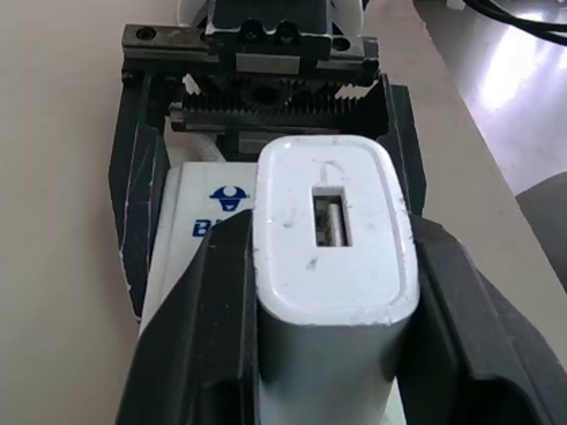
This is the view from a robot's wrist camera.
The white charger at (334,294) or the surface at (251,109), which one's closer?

The white charger at (334,294)

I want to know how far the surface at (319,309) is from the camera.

About 71 mm

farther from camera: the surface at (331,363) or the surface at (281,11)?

The surface at (281,11)

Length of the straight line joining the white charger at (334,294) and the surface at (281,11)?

About 109 mm

